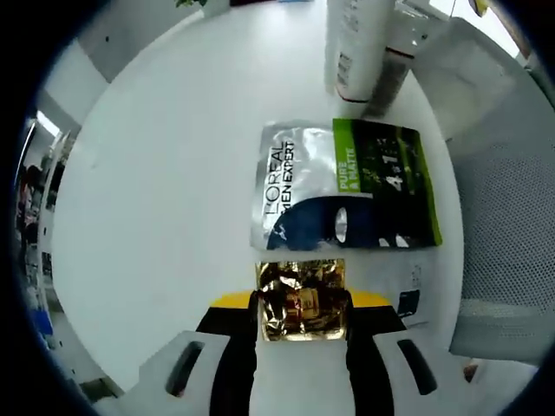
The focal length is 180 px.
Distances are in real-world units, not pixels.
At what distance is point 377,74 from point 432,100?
0.503 feet

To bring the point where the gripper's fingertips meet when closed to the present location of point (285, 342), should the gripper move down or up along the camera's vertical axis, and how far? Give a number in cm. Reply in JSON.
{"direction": "down", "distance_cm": 5.0}

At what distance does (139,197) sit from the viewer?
152mm

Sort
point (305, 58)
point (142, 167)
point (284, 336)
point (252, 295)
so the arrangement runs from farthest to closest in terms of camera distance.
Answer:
point (305, 58), point (142, 167), point (284, 336), point (252, 295)

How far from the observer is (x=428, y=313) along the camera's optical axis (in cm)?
10.8

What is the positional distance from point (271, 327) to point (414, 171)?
0.582 feet

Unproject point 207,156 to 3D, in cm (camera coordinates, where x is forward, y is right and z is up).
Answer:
(15.4, -8.2, 5.4)

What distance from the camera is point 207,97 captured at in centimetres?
17.7

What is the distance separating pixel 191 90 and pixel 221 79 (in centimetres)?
4.9

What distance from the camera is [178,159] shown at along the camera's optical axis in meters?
0.157

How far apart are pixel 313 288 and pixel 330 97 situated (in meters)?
0.180

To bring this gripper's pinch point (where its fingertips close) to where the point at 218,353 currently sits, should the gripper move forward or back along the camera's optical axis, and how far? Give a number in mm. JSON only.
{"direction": "back", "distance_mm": 76}

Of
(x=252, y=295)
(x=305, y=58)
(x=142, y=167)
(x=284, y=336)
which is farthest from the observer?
(x=305, y=58)

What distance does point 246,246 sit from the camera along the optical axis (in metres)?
0.133

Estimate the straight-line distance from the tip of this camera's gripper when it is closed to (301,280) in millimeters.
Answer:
8

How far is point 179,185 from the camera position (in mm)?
149

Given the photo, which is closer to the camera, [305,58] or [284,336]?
[284,336]

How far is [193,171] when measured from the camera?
152 millimetres

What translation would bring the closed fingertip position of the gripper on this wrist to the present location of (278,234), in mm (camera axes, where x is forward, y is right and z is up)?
(7, -9, 35)

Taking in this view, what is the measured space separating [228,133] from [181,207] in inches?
3.29

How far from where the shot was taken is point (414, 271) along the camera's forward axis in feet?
0.390

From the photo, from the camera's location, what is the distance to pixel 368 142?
14.3cm

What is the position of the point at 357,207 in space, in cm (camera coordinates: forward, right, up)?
(13.0, 4.7, 0.4)

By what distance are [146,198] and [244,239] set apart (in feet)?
0.422

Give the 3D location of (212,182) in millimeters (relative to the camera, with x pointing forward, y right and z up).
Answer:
(147, -72, 27)

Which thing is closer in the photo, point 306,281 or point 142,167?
point 306,281

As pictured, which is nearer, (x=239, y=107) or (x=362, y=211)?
(x=362, y=211)
